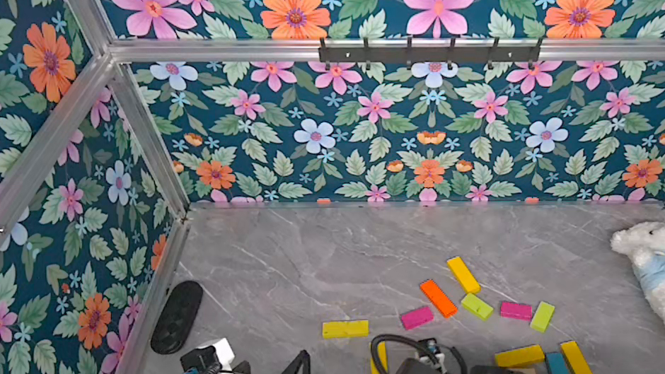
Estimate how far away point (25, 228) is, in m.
0.78
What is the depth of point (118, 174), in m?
1.04
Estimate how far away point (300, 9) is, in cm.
90.7
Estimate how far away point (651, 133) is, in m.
1.11
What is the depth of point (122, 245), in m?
1.05
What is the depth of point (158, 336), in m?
0.98
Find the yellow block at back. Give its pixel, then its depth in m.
(461, 271), 1.094 m
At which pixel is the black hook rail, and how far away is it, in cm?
(453, 53), 93.5 cm
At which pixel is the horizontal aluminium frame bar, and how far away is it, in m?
(117, 49), 0.947 m
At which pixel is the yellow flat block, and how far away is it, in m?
(359, 328), 1.014 m
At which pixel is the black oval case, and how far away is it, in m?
(179, 312), 1.008 m
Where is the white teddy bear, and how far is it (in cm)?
(664, 264), 99.2 cm
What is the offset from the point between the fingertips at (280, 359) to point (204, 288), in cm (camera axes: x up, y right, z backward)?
6.7, -25.0, -39.4
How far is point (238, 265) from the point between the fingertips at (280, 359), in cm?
49.2
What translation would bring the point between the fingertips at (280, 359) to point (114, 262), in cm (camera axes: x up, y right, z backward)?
12.1, -40.6, -33.8
